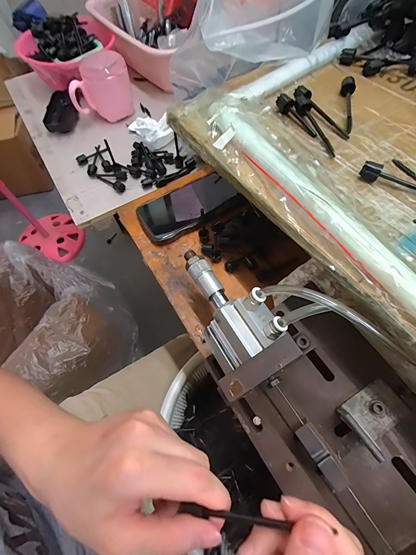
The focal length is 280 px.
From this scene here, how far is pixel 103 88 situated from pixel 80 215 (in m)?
0.238

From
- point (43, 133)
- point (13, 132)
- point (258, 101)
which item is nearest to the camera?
point (258, 101)

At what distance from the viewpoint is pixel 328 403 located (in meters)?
0.259

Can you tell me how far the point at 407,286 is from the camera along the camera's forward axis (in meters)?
0.190

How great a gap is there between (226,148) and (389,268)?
0.191m

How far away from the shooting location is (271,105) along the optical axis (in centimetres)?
32.1

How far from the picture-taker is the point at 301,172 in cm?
25.1

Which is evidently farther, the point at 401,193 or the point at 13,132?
the point at 13,132

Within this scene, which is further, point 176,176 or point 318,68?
point 176,176

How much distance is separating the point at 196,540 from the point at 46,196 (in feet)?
5.440

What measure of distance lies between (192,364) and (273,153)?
0.369 metres

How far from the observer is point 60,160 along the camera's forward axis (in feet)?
1.621

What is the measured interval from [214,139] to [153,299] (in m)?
1.010

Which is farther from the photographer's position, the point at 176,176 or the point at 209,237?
the point at 176,176

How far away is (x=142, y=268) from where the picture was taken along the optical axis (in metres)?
1.247

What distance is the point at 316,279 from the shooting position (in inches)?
12.22

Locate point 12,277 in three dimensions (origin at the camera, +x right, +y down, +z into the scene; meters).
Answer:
(-0.511, 0.000, 0.724)

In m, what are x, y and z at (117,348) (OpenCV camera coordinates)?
(-0.250, 0.195, 0.760)

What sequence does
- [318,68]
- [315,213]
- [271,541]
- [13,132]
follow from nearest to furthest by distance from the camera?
[271,541] < [315,213] < [318,68] < [13,132]

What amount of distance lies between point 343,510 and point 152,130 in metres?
0.541

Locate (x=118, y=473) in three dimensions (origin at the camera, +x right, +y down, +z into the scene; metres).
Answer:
(-0.049, 0.108, 0.152)

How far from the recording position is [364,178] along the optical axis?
261 millimetres

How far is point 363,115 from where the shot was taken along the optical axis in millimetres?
305
